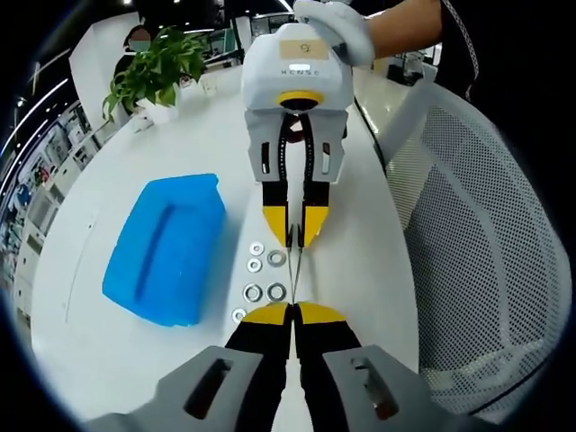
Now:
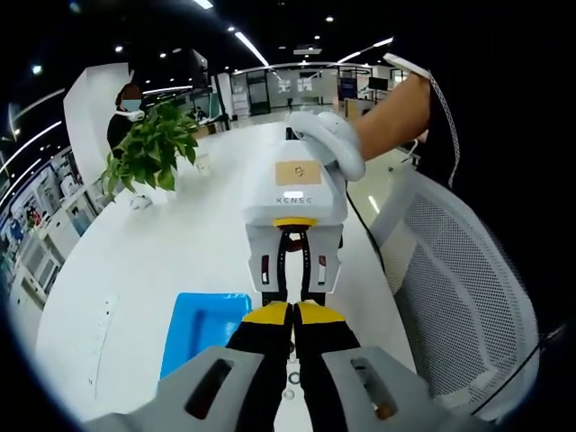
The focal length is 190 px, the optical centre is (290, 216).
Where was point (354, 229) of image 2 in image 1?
[360, 140]
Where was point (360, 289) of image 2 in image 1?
[359, 196]
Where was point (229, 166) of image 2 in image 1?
[238, 87]
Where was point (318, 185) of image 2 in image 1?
moved
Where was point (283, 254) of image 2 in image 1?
moved
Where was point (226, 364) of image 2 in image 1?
on the gripper
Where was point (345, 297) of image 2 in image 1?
[339, 201]
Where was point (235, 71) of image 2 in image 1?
[256, 15]
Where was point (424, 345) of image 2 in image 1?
[432, 291]
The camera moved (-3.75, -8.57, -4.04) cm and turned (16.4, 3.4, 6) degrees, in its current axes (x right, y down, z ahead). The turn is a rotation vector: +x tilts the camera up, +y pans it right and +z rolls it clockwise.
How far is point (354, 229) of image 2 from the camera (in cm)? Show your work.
Match in image 1: (360, 140)
Lens distortion: too large to triangulate
Depth ~ 39.2 cm
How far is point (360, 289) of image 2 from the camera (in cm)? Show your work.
Match in image 1: (359, 196)
Lens distortion: too large to triangulate
Depth ~ 27.9 cm
